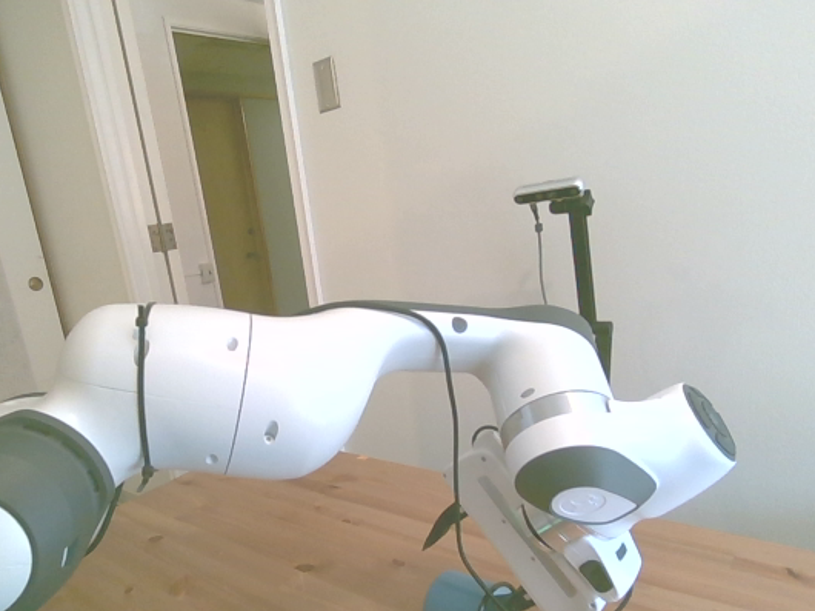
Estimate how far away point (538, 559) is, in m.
0.590
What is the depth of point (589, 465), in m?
0.427
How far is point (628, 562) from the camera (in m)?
0.552
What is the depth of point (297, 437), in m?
0.365
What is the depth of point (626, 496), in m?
0.438
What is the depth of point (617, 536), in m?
0.526
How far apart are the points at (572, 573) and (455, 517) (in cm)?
13.7
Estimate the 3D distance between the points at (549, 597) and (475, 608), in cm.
10.7
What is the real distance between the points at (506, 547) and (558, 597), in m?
0.065
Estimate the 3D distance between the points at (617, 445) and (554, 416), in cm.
4.7
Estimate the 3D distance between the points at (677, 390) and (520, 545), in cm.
22.2
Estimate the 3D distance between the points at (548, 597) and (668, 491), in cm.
18.6
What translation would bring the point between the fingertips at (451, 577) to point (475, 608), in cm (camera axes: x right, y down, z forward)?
2.3, 2.6, -2.4
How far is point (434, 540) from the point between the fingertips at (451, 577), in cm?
5.1
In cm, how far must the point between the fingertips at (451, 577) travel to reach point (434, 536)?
5.7
